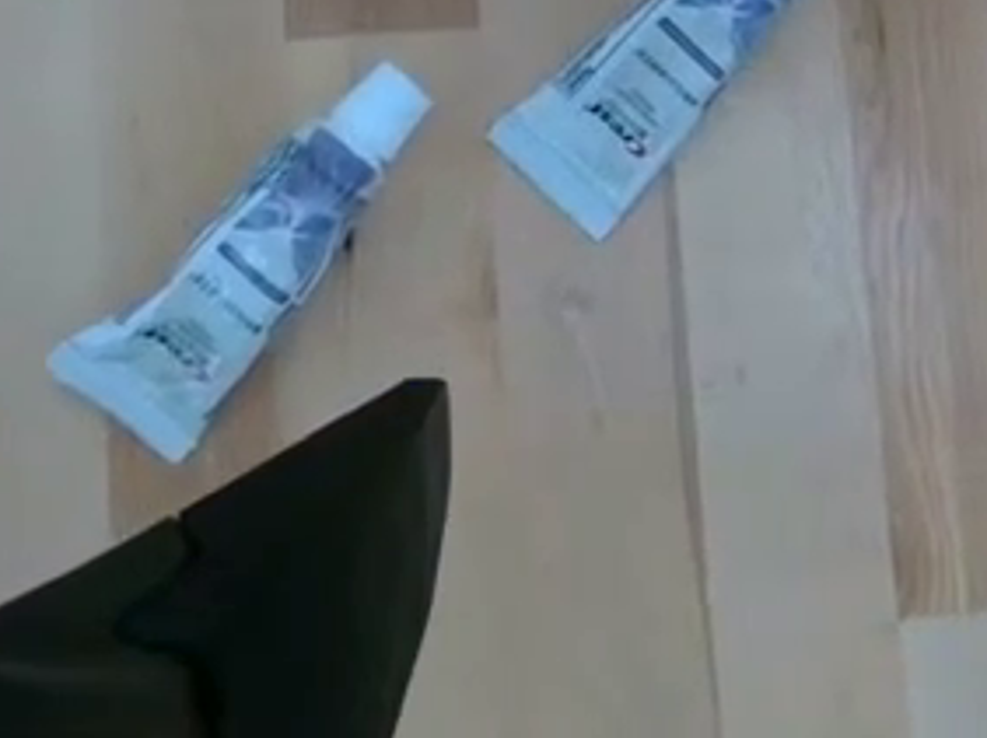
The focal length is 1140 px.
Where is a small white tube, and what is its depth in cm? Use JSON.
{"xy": [155, 362], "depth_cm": 24.7}
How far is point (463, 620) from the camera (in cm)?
25.8
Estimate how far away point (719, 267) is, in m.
0.271
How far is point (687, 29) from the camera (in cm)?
26.1
